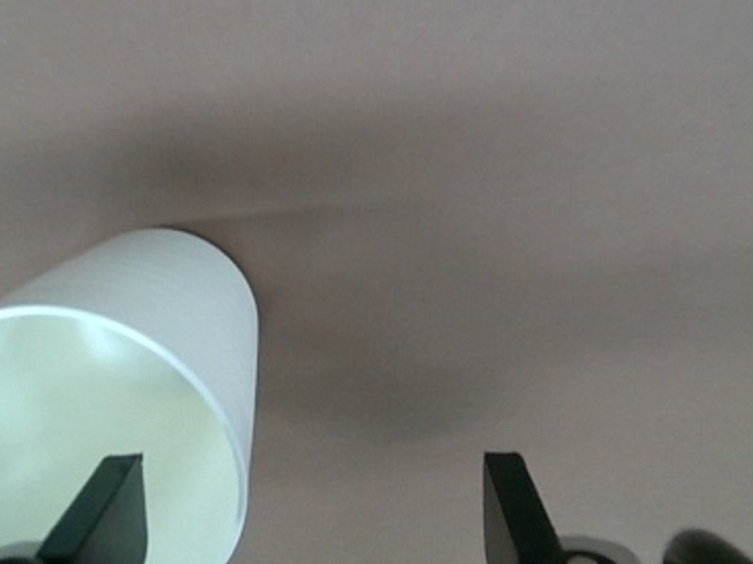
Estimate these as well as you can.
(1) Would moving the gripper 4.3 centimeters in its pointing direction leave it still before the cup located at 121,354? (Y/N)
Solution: Y
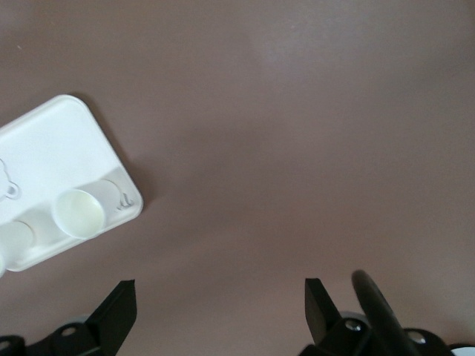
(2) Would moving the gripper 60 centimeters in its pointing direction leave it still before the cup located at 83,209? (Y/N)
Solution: N
